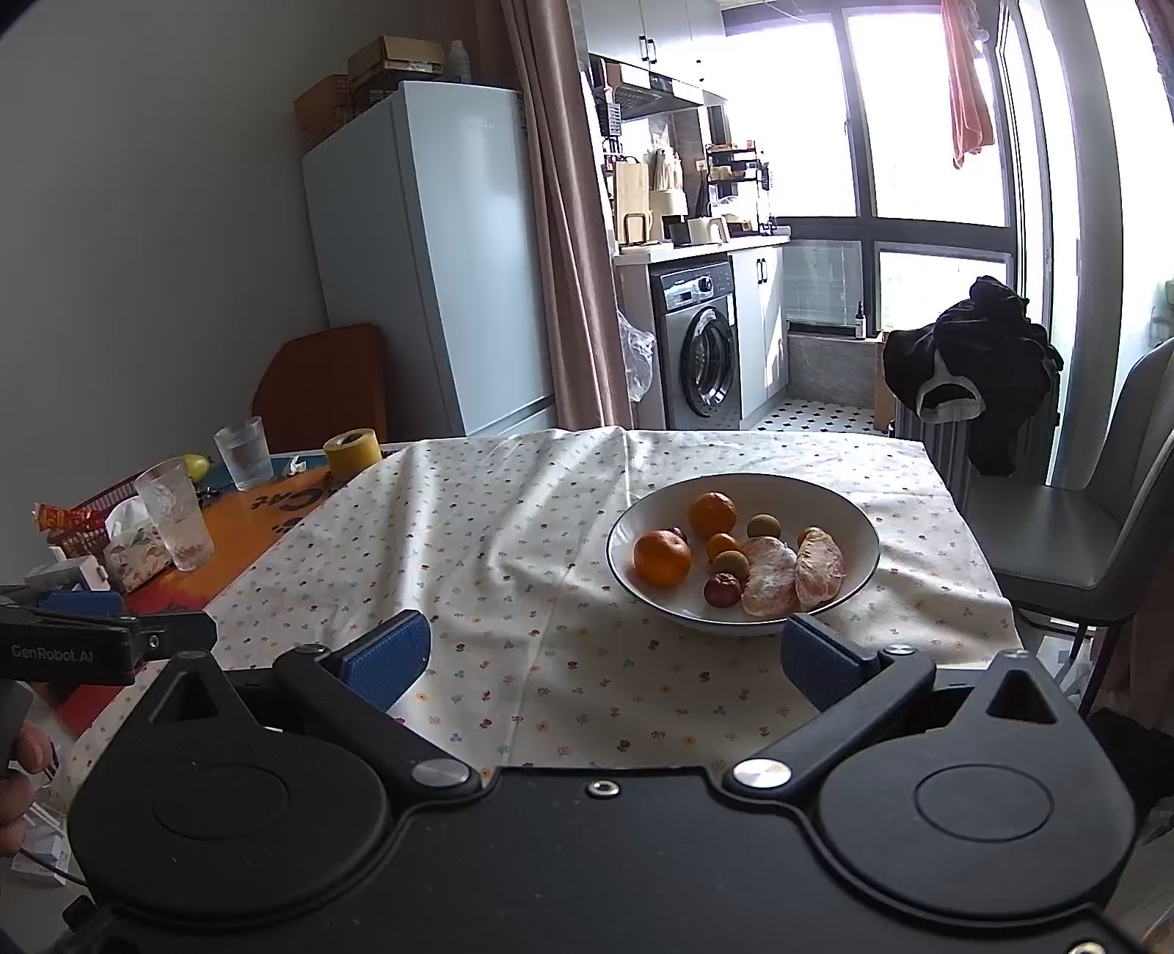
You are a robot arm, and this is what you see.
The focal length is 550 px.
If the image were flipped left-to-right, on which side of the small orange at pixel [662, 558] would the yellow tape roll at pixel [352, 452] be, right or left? right
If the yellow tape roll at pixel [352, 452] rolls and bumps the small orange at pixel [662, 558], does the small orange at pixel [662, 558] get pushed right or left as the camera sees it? right
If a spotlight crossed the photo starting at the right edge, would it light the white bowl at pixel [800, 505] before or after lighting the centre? before
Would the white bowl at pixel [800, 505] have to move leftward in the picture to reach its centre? yes
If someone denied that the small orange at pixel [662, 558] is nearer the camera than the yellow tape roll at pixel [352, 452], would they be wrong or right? wrong
